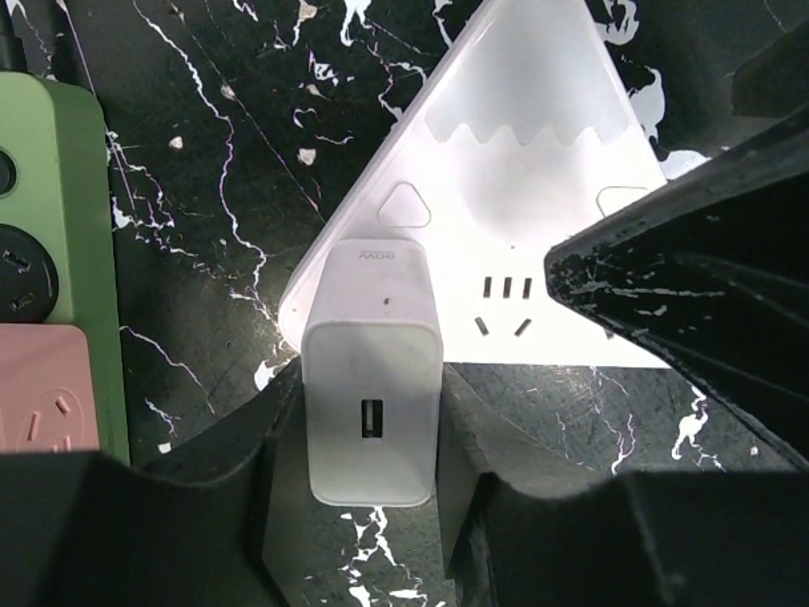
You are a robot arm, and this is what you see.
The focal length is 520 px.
Q1. Taking x as the pixel column, increasing rightward, which object would argmin over x return: the green power strip seen at column 32, row 177 or the white adapter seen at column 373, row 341?
A1. the green power strip

Q2. If this photo were flipped top-to-bottom, would the green power strip seen at column 32, row 177 be to the left or right of the white triangular power strip seen at column 520, row 145?
A2. left

Q3. If crop_x is updated from the white adapter's center x to the white triangular power strip seen at column 520, row 145's center x, does the crop move toward the right or left?
A3. right

Q4. If y grows downward from the top of the photo, does the green power strip seen at column 32, row 177 have a bigger y than the white adapter?
A4. no

Q5. If this photo were flipped upside down, would the white adapter appear above the green power strip seen at column 32, row 177?
A5. yes

